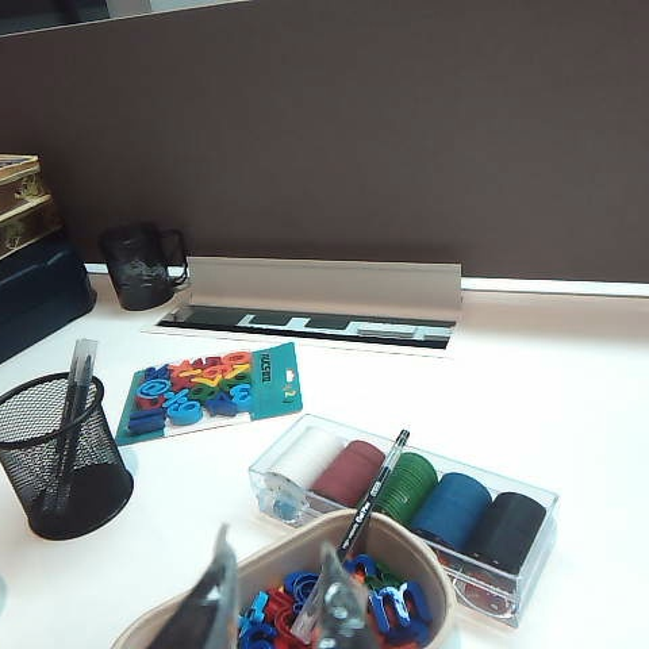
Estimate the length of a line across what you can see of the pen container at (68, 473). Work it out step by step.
Actual span ≈ 12.7 cm
Opposite edges: (24, 384), (105, 523)
Span in pixels = √((105 - 24)² + (523 - 384)²) = 161 px
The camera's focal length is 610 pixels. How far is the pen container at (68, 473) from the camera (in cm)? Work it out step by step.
Depth = focal length × actual span / span in pixels = 610 × 12.7 / 161 = 48.1 cm
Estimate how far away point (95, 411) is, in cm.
46.3
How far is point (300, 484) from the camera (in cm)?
44.2
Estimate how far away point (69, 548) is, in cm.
46.6
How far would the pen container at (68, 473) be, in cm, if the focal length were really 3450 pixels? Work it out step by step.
Depth = focal length × actual span / span in pixels = 3450 × 12.7 / 161 = 272.1 cm
